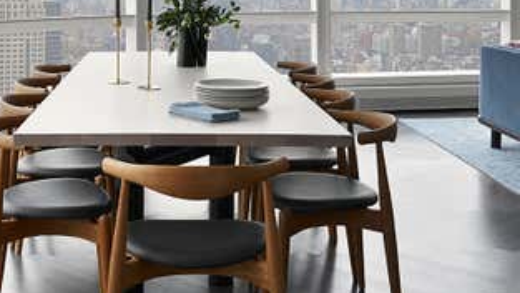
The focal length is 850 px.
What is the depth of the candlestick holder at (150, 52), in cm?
338.3
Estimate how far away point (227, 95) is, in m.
2.875
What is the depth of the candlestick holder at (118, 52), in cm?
362.8
